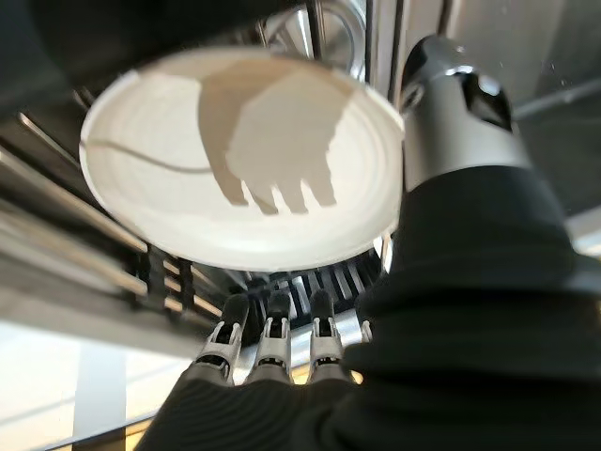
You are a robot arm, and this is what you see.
What's the z-distance of the spot at pixel (547,66) from the camera? Answer in m. No need to be exact.
That's 0.44 m.

Compute the depth of the spot at pixel (519,65) in camera coordinates. Answer in m. No need to be exact.
I'd say 0.43 m.

please estimate depth for the spot at pixel (365,260)
Answer in m. No need to be exact.
0.38 m, roughly.

What's the distance from my viewpoint to the spot at pixel (566,203)? Answer in m. No need to be exact.
The depth is 0.39 m.

How far away from the viewer does the spot at pixel (561,177) sit? Answer in m. No need to be exact.
About 0.41 m from the camera.

